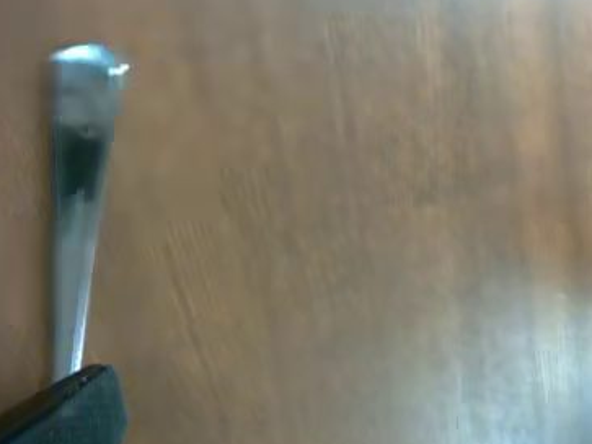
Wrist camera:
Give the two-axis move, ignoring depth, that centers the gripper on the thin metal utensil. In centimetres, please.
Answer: left: 9.1 cm and up: 3.8 cm
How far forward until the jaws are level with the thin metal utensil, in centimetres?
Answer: 9.9 cm
